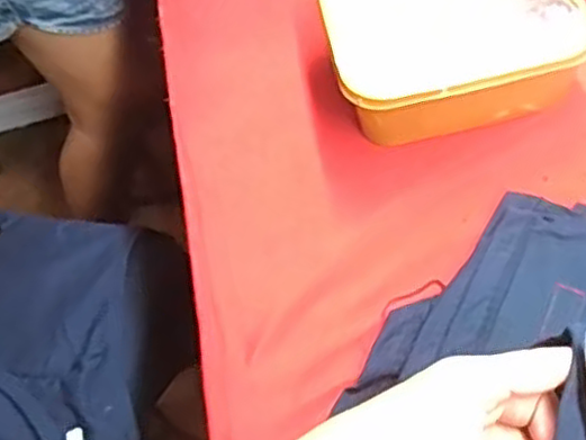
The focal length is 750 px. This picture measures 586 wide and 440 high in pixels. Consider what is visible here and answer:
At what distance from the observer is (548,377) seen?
0.315 metres

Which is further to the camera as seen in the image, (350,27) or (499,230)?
(350,27)

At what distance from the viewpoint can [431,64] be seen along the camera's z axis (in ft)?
1.838

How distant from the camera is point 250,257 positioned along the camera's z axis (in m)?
0.574

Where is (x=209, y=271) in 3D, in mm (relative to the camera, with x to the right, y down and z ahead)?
(-60, 37, 569)

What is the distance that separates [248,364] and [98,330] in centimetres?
28.2

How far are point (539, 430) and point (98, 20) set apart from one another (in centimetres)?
87.1

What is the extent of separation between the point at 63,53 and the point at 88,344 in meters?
0.505

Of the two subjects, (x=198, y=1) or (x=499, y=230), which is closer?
(x=499, y=230)

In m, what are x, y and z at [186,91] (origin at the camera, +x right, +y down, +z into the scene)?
(-0.091, -0.112, 0.656)

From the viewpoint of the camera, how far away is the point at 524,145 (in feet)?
1.858

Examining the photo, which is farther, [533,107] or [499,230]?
[533,107]

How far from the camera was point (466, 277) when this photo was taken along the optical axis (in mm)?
511

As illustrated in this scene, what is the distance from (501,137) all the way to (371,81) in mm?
111

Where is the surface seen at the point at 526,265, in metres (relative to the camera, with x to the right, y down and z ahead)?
(0.157, 0.030, 0.495)

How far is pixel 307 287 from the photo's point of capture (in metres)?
0.552

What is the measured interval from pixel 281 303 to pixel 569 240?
20.6 centimetres

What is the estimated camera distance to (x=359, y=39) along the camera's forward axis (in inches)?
22.90

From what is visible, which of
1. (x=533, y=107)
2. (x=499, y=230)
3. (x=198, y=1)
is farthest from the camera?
(x=198, y=1)

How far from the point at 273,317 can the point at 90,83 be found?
719mm

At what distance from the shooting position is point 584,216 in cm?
51.6

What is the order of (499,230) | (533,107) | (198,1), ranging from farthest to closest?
(198,1), (533,107), (499,230)

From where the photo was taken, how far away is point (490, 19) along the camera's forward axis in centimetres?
56.8
